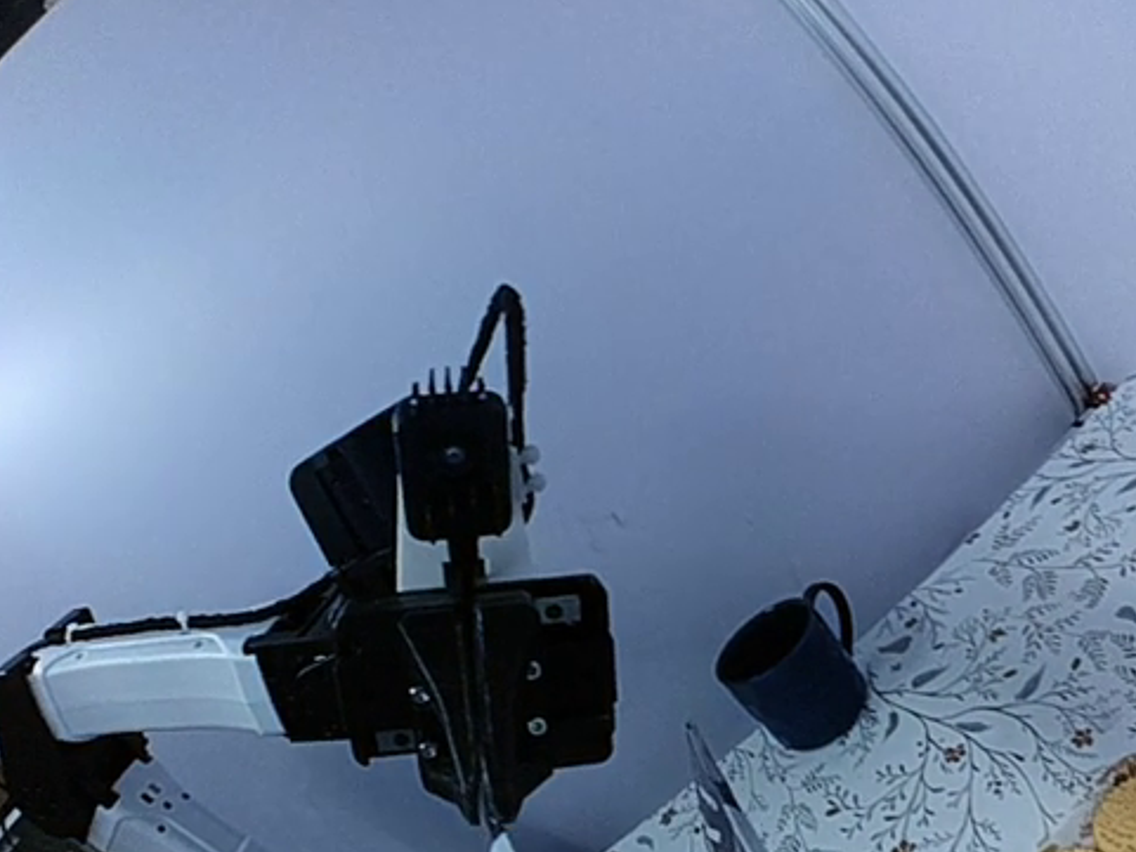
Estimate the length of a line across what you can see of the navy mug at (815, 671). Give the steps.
Physical size: about 11.0 cm
Endpoints: (758, 614), (858, 714)
Size in the image = sqrt((858 - 758)^2 + (714 - 614)^2) = 141 px
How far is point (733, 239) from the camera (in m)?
0.653
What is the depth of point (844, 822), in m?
0.499
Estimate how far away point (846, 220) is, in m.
0.668
